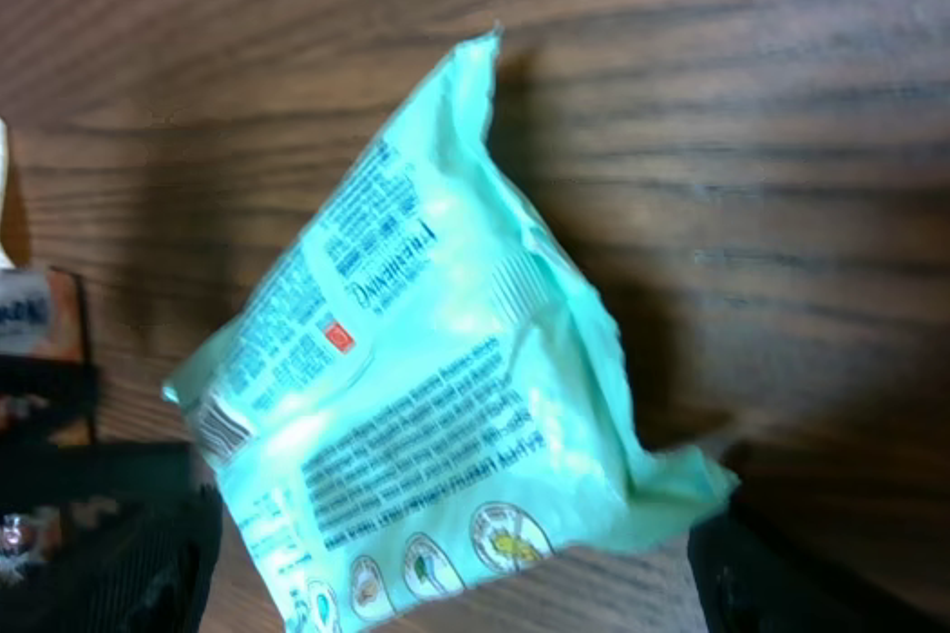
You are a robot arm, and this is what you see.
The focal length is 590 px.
the barcode at column 223, row 434 along-axis distance ahead of gripper (meters): 0.030
the green wipes pack at column 404, row 400 depth along approach from the fingertips (meters): 0.010
sideways and up-down end effector shift to the green wipes pack at column 404, row 400 (meters; use signs: + is right and up): -0.009, 0.016
the barcode at column 223, row 434 offset left or right of the gripper (meters; count right as positive): -0.050
